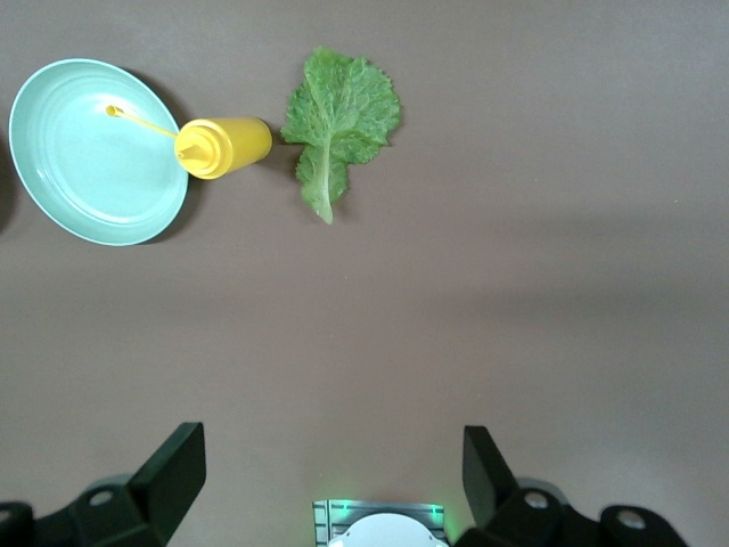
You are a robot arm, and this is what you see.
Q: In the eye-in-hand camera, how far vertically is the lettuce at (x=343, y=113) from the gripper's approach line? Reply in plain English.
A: Looks like 192 mm up.
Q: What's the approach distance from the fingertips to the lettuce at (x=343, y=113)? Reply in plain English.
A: Approximately 315 mm.
